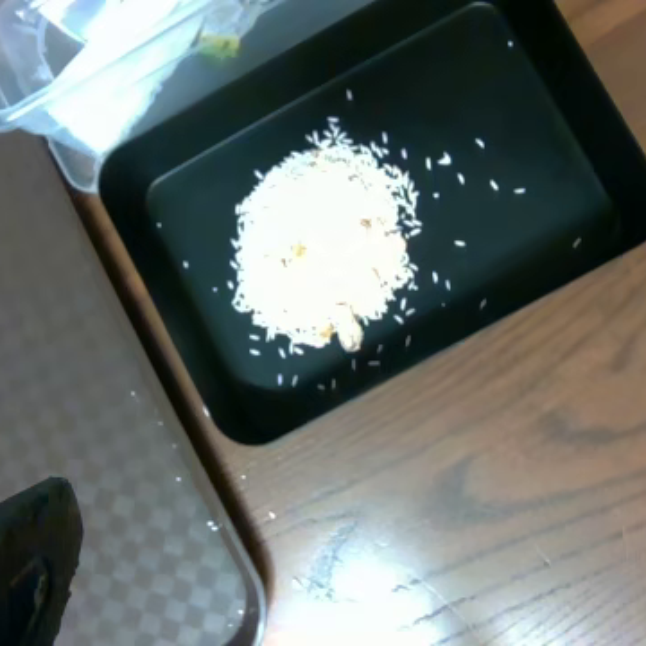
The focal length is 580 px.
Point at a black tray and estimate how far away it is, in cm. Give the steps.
Location: (462, 70)
Endpoints: (160, 309), (595, 76)
Apparent size = √((595 - 160)² + (309 - 76)²) = 493 px
Real size ≈ 27.4 cm
Depth = focal length × real size / apparent size = 580 × 27.4 / 493 = 32.2 cm
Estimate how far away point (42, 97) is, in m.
0.269
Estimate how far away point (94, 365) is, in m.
0.360
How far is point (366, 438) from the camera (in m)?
0.347
